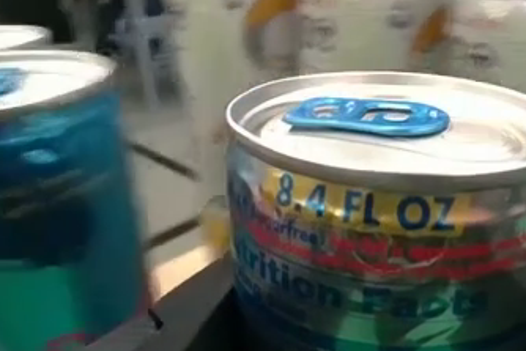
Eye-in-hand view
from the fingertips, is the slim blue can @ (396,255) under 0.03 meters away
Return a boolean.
False
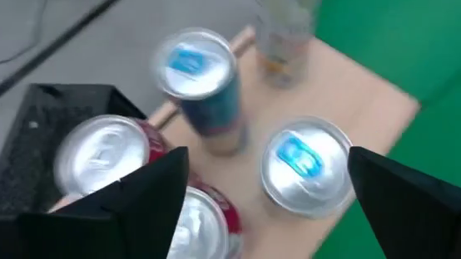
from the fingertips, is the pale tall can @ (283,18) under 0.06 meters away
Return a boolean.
False
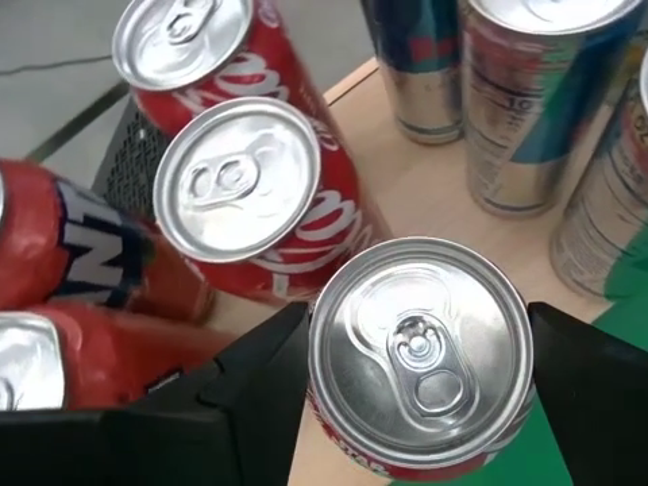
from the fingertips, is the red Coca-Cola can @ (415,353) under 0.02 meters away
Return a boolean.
True
